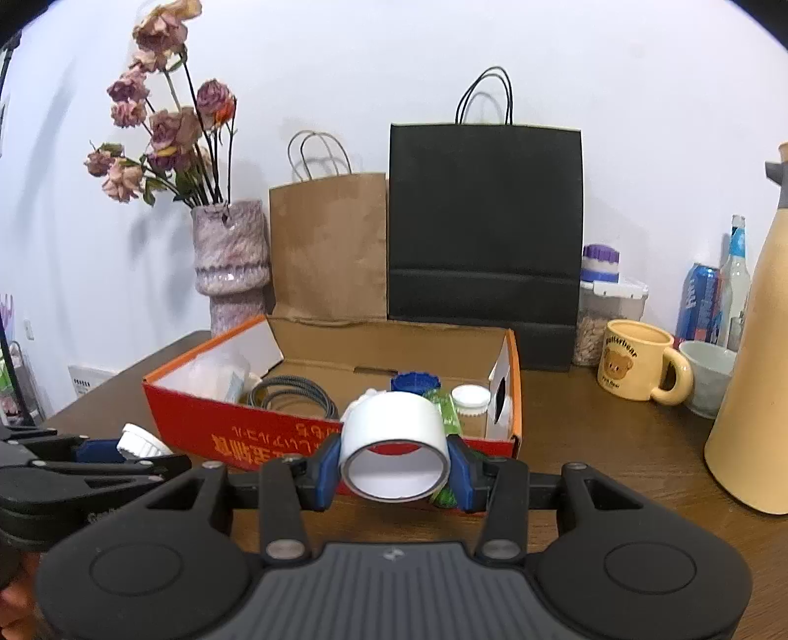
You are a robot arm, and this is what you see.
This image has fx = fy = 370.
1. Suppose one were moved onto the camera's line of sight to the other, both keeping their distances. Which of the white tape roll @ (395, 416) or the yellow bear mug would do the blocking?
The white tape roll
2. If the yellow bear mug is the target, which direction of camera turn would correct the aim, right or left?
Right
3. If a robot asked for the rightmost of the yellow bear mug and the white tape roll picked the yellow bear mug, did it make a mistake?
No
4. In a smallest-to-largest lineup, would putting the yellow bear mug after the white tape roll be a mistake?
No
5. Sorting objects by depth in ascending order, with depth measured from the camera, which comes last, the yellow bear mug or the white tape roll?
The yellow bear mug
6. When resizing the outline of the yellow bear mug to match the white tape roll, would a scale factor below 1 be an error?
No
